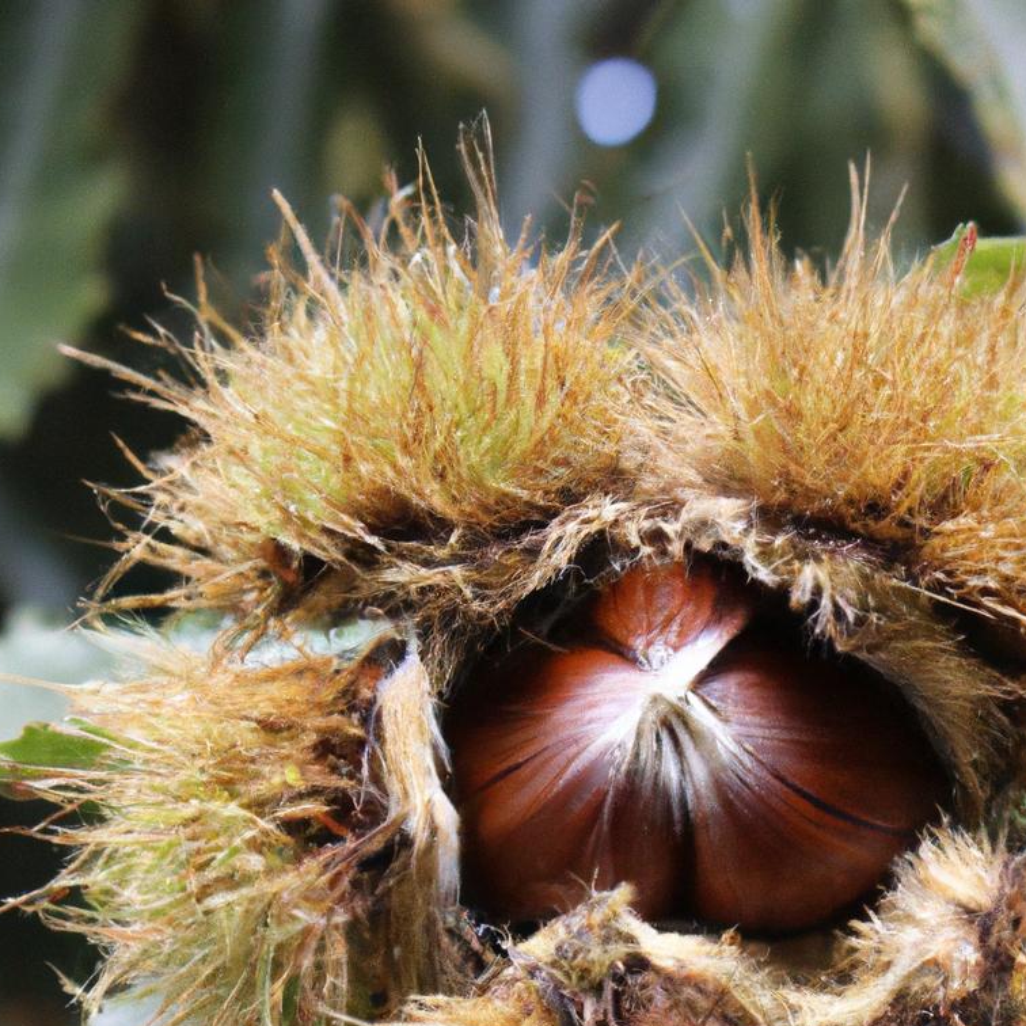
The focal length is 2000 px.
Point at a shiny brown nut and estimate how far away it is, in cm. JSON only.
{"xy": [684, 763], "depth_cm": 11.9}
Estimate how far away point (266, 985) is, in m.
0.115
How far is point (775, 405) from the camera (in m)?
0.117
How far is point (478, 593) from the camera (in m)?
0.125
